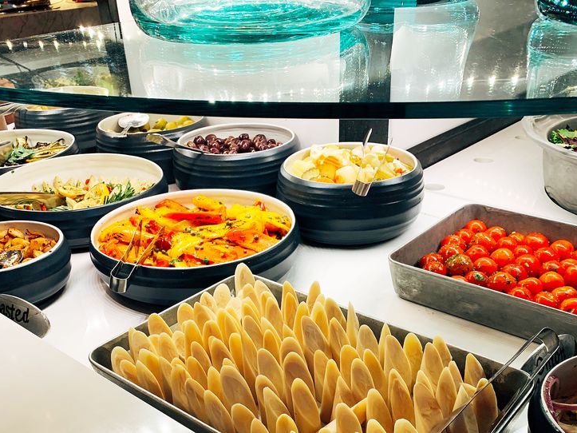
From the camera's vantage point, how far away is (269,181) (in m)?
1.55

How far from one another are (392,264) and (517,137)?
3.91 feet

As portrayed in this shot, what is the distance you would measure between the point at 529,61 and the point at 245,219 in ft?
2.89

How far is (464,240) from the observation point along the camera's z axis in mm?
1242

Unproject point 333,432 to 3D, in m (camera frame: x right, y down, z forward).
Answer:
(0.05, 0.25, 0.74)

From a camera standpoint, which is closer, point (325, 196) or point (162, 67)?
point (162, 67)

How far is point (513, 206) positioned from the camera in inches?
60.9

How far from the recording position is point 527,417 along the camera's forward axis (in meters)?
0.84

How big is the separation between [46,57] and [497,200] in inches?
50.6

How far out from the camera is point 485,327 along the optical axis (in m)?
1.06

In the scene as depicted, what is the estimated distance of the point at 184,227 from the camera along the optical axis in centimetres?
133

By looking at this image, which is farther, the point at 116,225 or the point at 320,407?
the point at 116,225

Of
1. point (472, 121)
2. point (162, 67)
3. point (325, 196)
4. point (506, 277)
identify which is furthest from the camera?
point (472, 121)

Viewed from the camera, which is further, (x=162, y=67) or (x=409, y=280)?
(x=409, y=280)

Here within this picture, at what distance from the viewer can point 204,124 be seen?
182cm

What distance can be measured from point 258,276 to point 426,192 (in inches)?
26.5

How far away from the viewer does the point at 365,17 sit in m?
0.65

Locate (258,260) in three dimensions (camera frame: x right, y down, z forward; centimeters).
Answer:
(-6, 8, 115)

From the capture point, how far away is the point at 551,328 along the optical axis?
3.07 ft

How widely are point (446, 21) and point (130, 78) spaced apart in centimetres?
32

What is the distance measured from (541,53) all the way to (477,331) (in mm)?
681

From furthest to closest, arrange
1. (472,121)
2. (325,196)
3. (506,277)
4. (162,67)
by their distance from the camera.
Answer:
(472,121), (325,196), (506,277), (162,67)

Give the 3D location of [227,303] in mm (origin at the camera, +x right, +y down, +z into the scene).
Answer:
(-100, 143, 1045)
